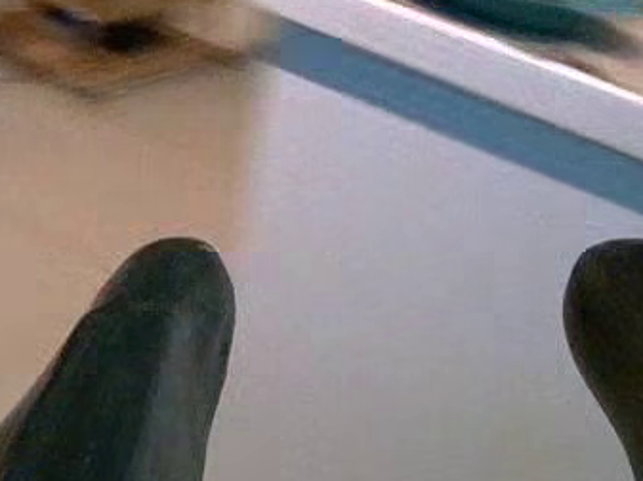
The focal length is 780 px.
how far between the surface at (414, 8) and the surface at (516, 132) 11.2 centimeters
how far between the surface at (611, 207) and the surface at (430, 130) 13.6 centimeters
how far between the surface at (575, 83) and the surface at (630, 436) 43.7 centimeters
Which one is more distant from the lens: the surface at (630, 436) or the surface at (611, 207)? The surface at (611, 207)
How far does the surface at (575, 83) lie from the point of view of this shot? 48.9 centimeters
